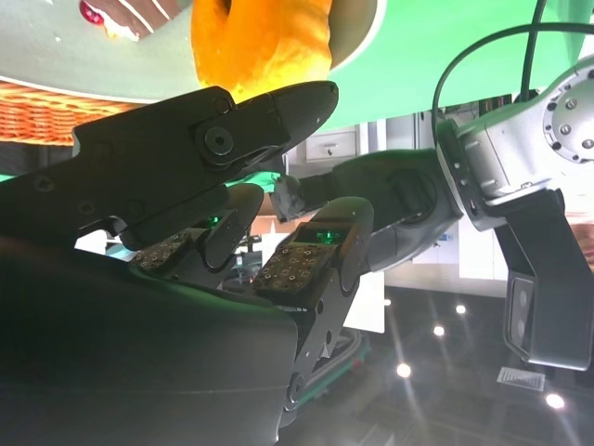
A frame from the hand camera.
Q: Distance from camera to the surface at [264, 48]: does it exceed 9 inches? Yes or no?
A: No.
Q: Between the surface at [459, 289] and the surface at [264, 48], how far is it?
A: About 195.0 inches.
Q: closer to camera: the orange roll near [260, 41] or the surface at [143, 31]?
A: The orange roll near [260, 41].
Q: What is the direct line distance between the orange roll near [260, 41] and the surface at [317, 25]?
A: About 1.0 inches.
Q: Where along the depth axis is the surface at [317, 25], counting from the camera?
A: About 6.1 inches.
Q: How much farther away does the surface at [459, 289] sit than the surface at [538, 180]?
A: About 173.7 inches.
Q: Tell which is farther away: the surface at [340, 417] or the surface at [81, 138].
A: The surface at [340, 417].
